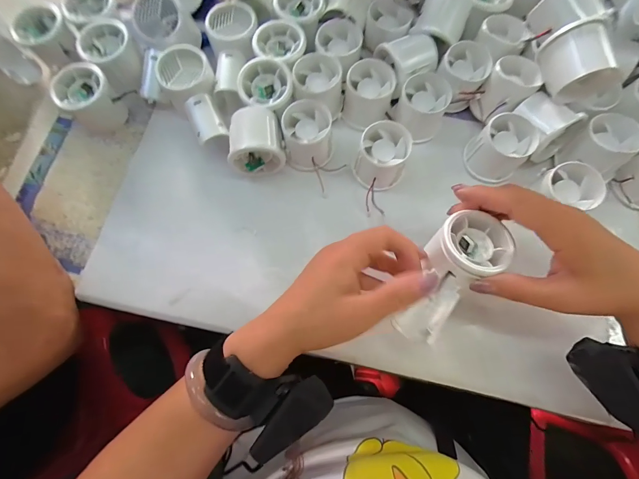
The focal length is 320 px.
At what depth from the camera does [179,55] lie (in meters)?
0.346

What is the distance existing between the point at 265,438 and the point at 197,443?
50mm

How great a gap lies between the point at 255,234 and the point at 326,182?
9.7 cm

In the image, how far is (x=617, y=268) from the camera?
22.2cm

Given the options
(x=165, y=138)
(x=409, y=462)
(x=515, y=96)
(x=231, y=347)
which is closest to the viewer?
(x=231, y=347)

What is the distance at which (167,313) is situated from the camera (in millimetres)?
320

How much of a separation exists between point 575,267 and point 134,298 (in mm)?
371

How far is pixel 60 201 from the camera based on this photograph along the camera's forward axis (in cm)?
35.8

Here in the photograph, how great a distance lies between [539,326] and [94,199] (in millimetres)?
488

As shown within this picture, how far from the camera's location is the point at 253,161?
34.8cm

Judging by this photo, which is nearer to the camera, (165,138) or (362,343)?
(362,343)

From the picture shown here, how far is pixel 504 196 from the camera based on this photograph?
238 millimetres

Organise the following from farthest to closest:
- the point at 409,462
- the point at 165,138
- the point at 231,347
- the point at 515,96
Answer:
the point at 165,138 → the point at 515,96 → the point at 409,462 → the point at 231,347

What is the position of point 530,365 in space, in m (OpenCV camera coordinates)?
(0.201, 0.120, 0.307)

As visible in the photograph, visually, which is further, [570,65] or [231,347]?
[570,65]

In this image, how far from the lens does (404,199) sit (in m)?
0.354

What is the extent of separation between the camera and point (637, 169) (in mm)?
326

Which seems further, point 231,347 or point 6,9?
point 6,9

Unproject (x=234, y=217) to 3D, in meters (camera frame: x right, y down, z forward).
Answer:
(-0.092, -0.024, 0.348)

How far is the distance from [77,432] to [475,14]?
0.824 m

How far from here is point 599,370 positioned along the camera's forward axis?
24.2 cm

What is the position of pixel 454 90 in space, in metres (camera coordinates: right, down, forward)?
(0.145, -0.161, 0.347)
